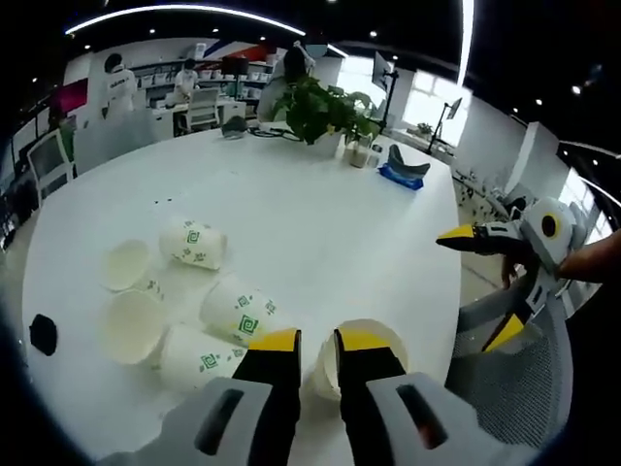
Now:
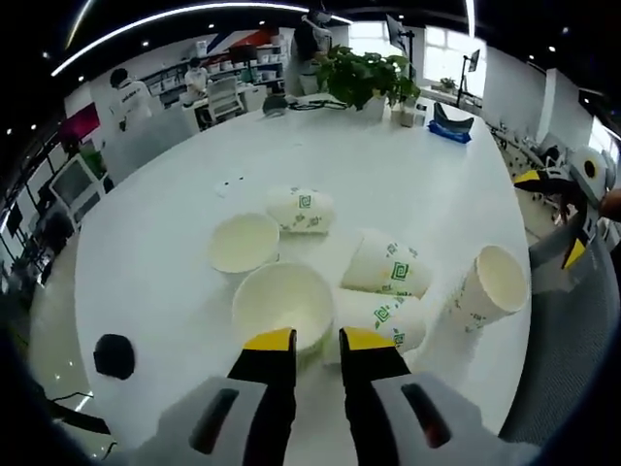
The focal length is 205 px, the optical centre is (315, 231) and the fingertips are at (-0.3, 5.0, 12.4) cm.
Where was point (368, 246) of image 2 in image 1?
[220, 292]
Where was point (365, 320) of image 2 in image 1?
[192, 362]
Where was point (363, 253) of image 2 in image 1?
[213, 299]
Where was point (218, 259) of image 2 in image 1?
[104, 275]
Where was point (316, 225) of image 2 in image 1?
[202, 261]
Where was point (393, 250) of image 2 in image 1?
[244, 303]
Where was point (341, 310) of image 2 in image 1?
[173, 344]
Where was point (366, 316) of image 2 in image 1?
[193, 359]
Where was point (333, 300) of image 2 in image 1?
[168, 337]
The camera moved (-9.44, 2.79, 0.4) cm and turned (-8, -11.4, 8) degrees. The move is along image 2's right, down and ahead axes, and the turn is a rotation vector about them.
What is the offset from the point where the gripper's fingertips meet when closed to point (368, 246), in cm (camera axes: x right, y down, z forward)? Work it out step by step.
In image 1: (220, 292)
Lens distortion: too large to triangulate
Depth ≈ 18.4 cm
Right of the camera ≈ 4.9 cm
Down from the camera ≈ 1.3 cm
Offset = (right, down, depth) − fingertips = (4.9, 1.3, 18.4) − (-0.3, 5.0, 12.4) = (5.2, -3.7, 6.0) cm
Between the fingers? no
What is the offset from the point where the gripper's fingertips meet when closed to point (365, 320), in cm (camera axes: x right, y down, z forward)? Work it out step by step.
In image 1: (192, 362)
Lens distortion: too large to triangulate
Depth ≈ 13.8 cm
Right of the camera ≈ 3.7 cm
Down from the camera ≈ 6.6 cm
Offset = (right, down, depth) − fingertips = (3.7, 6.6, 13.8) − (-0.3, 5.0, 12.4) = (4.0, 1.6, 1.4) cm
Between the fingers? maybe
